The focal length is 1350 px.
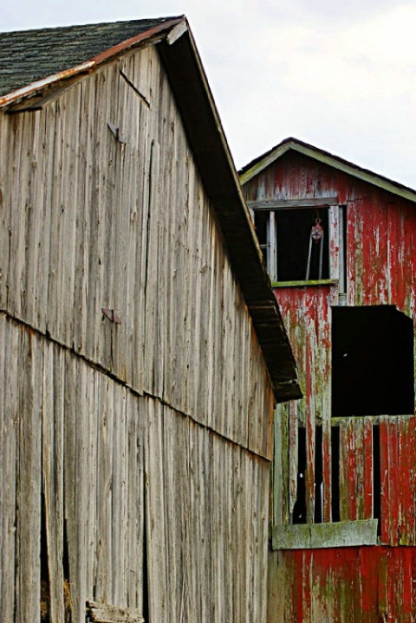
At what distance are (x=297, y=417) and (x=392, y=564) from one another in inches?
108

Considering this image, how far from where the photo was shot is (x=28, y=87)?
1033 cm

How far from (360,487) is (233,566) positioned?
5.01 metres

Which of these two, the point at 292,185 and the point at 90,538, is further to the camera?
the point at 292,185

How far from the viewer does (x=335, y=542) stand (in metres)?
21.1

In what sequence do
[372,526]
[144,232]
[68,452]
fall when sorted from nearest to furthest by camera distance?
[68,452] < [144,232] < [372,526]

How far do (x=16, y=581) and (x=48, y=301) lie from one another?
2307 mm

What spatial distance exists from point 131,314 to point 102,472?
171 cm

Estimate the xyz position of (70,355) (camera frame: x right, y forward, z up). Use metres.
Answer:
(-1.18, 11.58, -0.37)

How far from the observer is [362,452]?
2122cm

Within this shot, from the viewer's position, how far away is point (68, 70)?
1105 cm

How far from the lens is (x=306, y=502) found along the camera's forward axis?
21344 mm

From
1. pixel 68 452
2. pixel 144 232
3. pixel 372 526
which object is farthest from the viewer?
pixel 372 526

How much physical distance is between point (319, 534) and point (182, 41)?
9.46 metres

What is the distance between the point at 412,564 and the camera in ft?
68.1

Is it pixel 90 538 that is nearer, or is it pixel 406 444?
pixel 90 538

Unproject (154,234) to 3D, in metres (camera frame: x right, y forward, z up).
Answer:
(-0.55, 13.96, 0.79)

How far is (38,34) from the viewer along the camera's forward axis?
14094 mm

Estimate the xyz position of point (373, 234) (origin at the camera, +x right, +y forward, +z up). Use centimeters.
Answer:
(267, 2188, 124)

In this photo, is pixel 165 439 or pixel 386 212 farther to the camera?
pixel 386 212

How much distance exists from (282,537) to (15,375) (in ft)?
37.7

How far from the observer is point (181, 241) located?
14.8 m

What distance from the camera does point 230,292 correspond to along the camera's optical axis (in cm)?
1658
